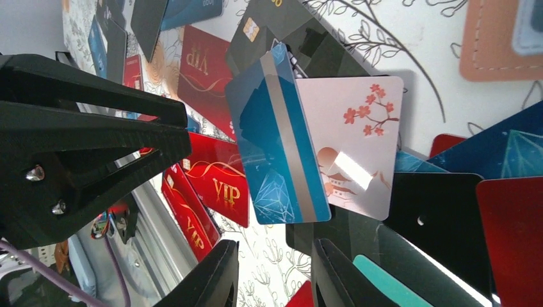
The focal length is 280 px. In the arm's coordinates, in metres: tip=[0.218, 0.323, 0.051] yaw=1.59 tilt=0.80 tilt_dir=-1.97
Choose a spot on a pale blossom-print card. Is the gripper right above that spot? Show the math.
Pale blossom-print card: pixel (351, 105)
Spot straight below the gripper: (338, 222)
Gap right in the picture ≈ 0.006 m
Gap up in the picture ≈ 0.051 m
Picture right, in the arm's axes = (cos(yaw), sin(yaw)) = (cos(1.59), sin(1.59)) = (-0.019, 1.000)
Picture up, in the arm's axes = (-sin(yaw), cos(yaw)) = (-1.000, -0.019)
Move = gap right · picture right + gap up · picture up = 0.006 · (-0.019, 1.000) + 0.051 · (-1.000, -0.019) = (-0.051, 0.005) m
Target = tip + move = (0.218, 0.323) + (-0.051, 0.005) = (0.167, 0.328) m
Length of the move = √((-0.051)² + 0.005²) = 0.051 m
Lined up (within 0.02 m)? 0.051 ≥ 0.02, so no
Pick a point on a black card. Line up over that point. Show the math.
Black card: pixel (150, 30)
Spot straight below the gripper: (338, 222)
Gap right in the picture ≈ -0.184 m
Gap up in the picture ≈ 0.122 m
Picture right, in the arm's axes = (cos(yaw), sin(yaw)) = (cos(1.59), sin(1.59)) = (-0.019, 1.000)
Picture up, in the arm's axes = (-sin(yaw), cos(yaw)) = (-1.000, -0.019)
Move = gap right · picture right + gap up · picture up = -0.184 · (-0.019, 1.000) + 0.122 · (-1.000, -0.019) = (-0.119, -0.186) m
Target = tip + move = (0.218, 0.323) + (-0.119, -0.186) = (0.099, 0.137) m
Length of the move = √((-0.119)² + (-0.186)²) = 0.221 m
Lined up to begin with (within 0.02 m)? 0.221 ≥ 0.02, so no
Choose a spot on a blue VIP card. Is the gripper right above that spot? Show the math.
Blue VIP card: pixel (276, 149)
Spot straight below the gripper: (338, 222)
Gap right in the picture ≈ -0.036 m
Gap up in the picture ≈ 0.030 m
Picture right, in the arm's axes = (cos(yaw), sin(yaw)) = (cos(1.59), sin(1.59)) = (-0.019, 1.000)
Picture up, in the arm's axes = (-sin(yaw), cos(yaw)) = (-1.000, -0.019)
Move = gap right · picture right + gap up · picture up = -0.036 · (-0.019, 1.000) + 0.030 · (-1.000, -0.019) = (-0.029, -0.037) m
Target = tip + move = (0.218, 0.323) + (-0.029, -0.037) = (0.189, 0.286) m
Length of the move = √((-0.029)² + (-0.037)²) = 0.047 m
Lined up (within 0.02 m)? 0.047 ≥ 0.02, so no
